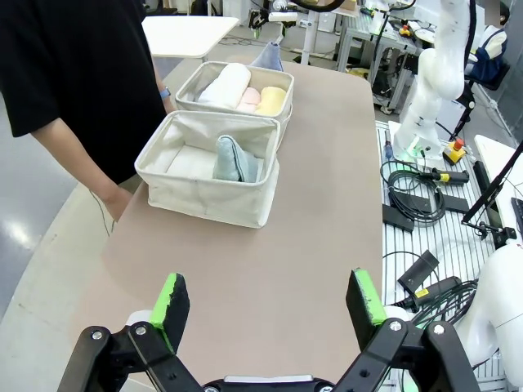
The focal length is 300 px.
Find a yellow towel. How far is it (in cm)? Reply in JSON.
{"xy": [272, 100], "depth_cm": 78.2}
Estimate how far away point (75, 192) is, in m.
1.761
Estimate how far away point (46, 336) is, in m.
1.147
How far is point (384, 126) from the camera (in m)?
1.149
